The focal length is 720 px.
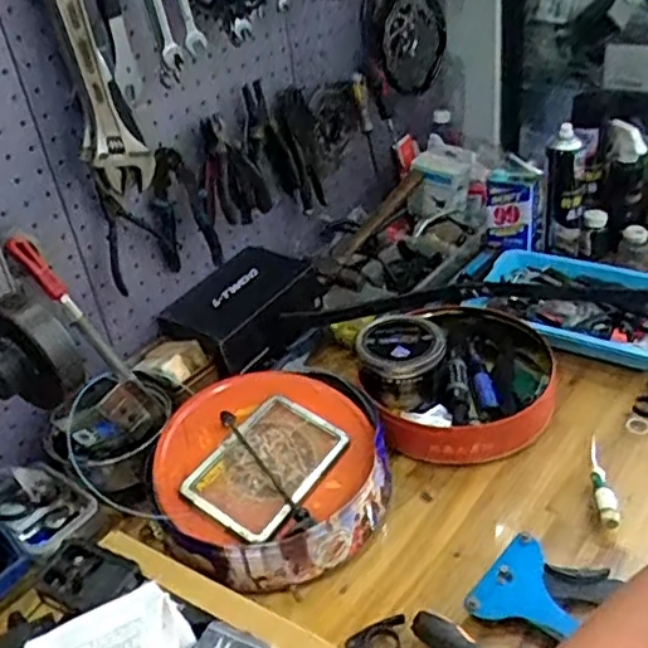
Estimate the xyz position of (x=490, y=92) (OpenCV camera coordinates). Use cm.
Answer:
(32.4, -45.1, 137.9)

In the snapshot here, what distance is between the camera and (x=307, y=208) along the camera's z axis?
1215mm

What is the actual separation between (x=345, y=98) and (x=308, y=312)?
0.374 m

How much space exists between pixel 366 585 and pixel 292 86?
73.8 centimetres

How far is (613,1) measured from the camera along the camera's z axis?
113.3cm

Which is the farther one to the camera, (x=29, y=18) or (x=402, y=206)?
(x=402, y=206)

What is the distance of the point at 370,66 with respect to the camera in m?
1.212

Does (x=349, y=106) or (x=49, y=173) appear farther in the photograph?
(x=349, y=106)

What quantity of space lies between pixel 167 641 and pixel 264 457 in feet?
0.867

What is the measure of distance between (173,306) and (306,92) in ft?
1.314

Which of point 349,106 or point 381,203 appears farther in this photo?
point 381,203

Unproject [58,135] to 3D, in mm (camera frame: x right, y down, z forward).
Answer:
(-321, -229, 869)

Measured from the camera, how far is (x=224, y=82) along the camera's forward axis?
1017mm

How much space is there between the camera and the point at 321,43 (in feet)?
3.680

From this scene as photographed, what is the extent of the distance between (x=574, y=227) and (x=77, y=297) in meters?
0.833

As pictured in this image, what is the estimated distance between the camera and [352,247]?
1303 mm

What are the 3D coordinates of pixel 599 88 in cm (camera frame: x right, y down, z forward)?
(48.3, -41.3, 123.6)

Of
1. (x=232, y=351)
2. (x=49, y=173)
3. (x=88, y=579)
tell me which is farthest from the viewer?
(x=232, y=351)

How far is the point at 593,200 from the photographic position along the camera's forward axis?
1.247 metres

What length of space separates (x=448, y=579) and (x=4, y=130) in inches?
28.38

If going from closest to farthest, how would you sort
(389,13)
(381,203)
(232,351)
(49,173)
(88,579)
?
(88,579) < (49,173) < (232,351) < (389,13) < (381,203)

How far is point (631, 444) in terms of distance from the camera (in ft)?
3.148

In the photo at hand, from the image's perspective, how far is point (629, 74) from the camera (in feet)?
3.705
